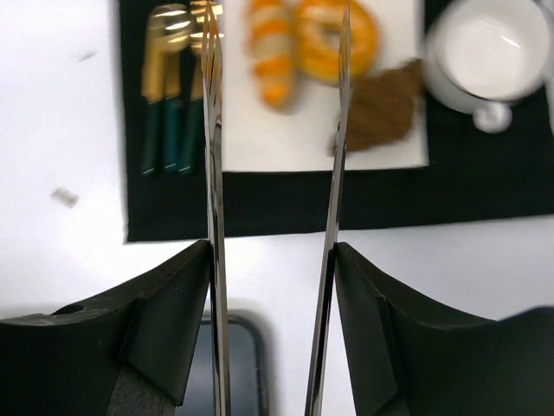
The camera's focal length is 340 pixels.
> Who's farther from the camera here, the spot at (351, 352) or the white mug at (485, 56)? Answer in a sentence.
The white mug at (485, 56) is more distant.
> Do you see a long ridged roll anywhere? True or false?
True.
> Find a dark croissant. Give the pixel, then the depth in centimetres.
(381, 107), 31.9cm
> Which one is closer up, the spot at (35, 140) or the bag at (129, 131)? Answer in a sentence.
I can't find the bag in this picture.
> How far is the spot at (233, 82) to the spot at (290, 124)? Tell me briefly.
~7.7cm
